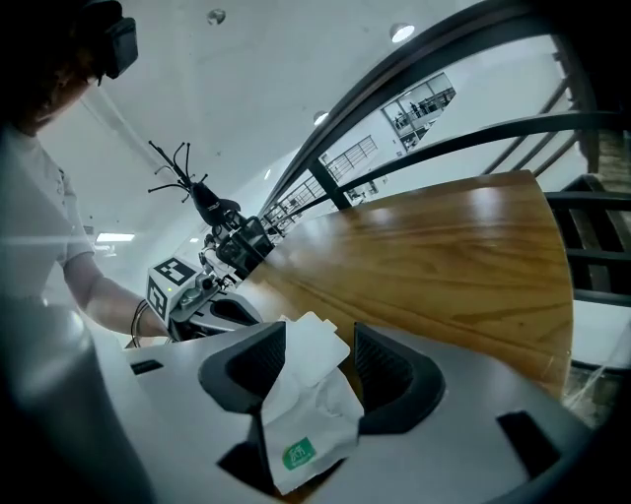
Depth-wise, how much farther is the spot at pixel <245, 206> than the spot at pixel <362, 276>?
4362 millimetres
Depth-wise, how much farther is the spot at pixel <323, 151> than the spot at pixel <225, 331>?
322 millimetres
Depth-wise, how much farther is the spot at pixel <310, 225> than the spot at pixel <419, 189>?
393 millimetres
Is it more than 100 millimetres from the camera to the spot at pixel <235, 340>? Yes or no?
no
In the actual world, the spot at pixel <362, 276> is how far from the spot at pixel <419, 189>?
256 millimetres
